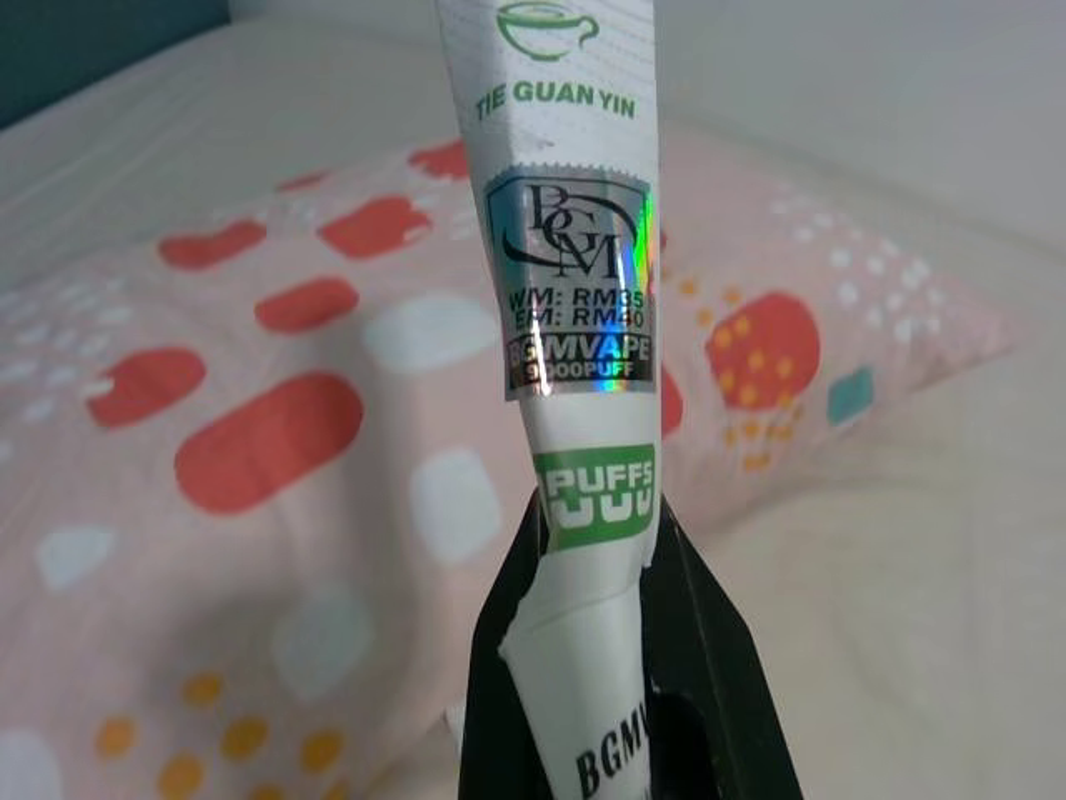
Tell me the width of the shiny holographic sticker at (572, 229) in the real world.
1.7 cm
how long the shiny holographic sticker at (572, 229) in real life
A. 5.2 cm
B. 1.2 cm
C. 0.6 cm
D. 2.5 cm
D
